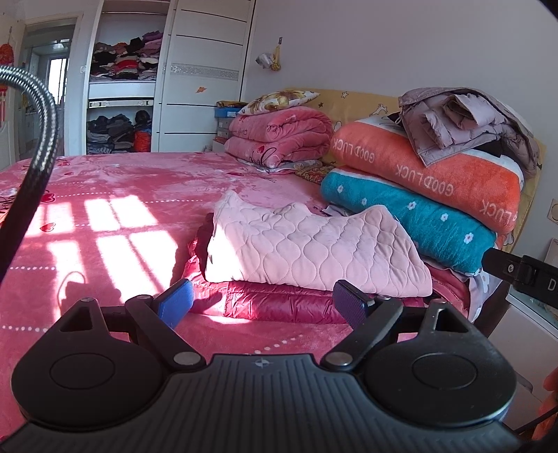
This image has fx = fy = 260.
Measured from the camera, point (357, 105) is 136.1 cm away.
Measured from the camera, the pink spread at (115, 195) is 81.2 cm away.
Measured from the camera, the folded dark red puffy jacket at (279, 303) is 38.6 cm away.
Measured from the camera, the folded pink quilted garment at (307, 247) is 42.3 cm away.
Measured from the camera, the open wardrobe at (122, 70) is 192.1 cm away.
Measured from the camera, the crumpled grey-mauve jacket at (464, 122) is 42.2 cm away.
